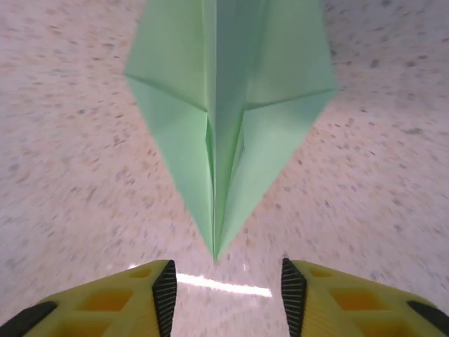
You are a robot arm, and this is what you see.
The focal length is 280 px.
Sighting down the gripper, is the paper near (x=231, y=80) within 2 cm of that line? Nope.
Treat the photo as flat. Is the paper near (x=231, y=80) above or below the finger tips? Above.
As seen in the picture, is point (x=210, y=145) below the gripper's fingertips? Nope.
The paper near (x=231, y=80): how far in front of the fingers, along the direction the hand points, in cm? 8.5 cm.
